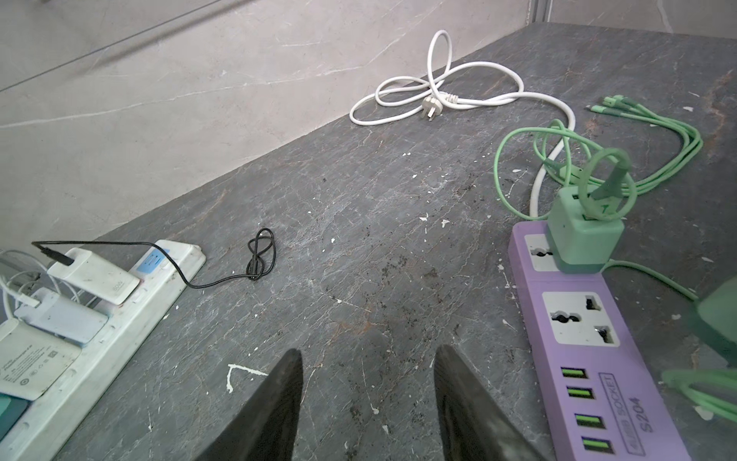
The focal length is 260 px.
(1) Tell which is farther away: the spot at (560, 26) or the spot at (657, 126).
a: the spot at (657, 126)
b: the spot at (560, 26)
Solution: b
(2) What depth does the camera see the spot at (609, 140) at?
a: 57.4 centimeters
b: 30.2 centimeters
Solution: b
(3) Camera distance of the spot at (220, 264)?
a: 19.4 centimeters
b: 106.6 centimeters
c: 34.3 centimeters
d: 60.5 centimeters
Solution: c
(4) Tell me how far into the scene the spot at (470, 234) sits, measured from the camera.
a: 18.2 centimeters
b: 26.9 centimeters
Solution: b
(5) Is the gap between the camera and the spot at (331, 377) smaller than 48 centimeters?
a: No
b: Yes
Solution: b
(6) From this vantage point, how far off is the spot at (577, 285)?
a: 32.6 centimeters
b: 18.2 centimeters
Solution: b
